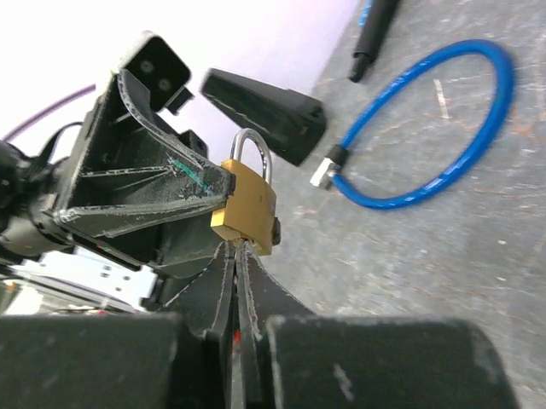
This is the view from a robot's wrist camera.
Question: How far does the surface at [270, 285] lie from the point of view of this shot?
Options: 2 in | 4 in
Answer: 4 in

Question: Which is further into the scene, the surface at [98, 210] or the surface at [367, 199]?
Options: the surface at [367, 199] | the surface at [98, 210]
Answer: the surface at [367, 199]

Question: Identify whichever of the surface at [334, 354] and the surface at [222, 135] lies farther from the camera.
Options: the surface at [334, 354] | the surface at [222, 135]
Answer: the surface at [222, 135]

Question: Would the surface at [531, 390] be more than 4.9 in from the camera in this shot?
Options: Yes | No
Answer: Yes

